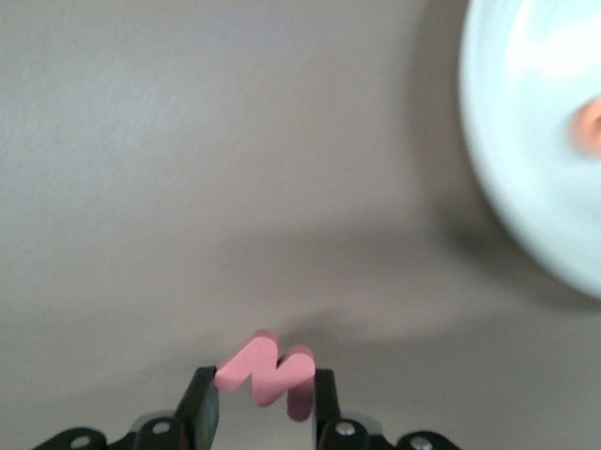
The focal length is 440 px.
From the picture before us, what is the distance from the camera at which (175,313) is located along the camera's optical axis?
0.661 ft

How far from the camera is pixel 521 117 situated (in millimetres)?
187

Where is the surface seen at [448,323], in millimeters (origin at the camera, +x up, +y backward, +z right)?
(-47, -205, 70)

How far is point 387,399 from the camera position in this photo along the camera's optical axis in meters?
0.21

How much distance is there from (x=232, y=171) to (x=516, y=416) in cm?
18.1

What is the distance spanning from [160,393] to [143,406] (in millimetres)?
11

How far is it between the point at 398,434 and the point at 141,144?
18.4cm

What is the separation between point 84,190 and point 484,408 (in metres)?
0.21

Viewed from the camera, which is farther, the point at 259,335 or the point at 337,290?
the point at 337,290

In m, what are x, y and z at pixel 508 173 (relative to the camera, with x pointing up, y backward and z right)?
(0.022, -0.186, 0.088)

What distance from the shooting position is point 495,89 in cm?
18.3

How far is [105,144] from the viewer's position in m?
0.19

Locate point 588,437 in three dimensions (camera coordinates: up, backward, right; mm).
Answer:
(-105, -212, 142)

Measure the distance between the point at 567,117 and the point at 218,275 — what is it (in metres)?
0.17

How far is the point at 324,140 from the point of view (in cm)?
19.6

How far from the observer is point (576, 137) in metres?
0.19

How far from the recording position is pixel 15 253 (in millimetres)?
197

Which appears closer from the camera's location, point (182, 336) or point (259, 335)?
point (259, 335)

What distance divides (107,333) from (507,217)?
186mm

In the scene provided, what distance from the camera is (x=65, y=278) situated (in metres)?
0.20
